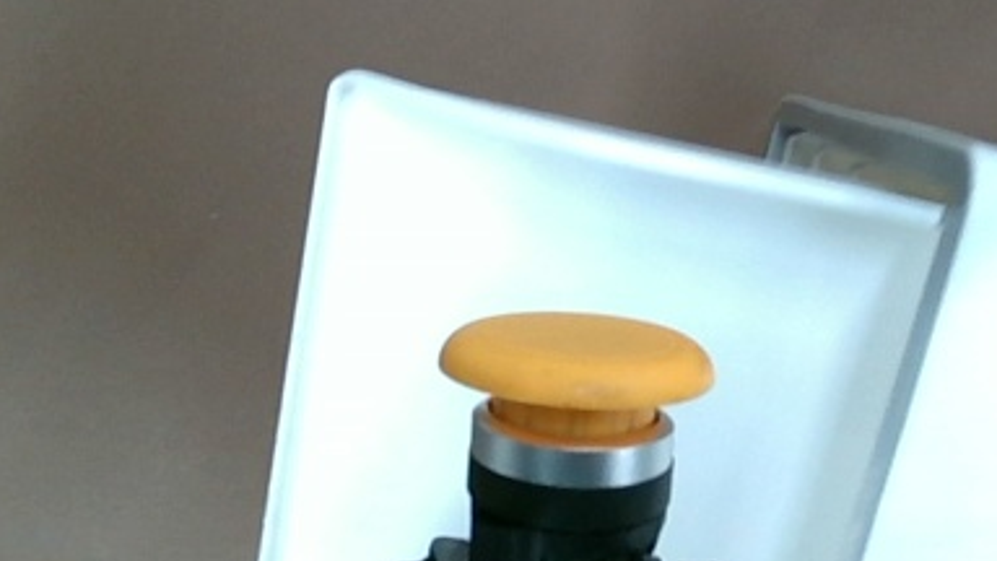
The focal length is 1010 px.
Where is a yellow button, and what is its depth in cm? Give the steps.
Pixel: (567, 375)
Opposite edges: (450, 375), (712, 375)
Apparent size = 712 - 450 = 262 px
Real size ~ 3.8 cm
Distance from the camera = focal length * real size / apparent size = 1010 * 3.8 / 262 = 14.6 cm
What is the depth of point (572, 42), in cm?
50.3
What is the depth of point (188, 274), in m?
0.530
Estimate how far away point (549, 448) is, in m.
0.140
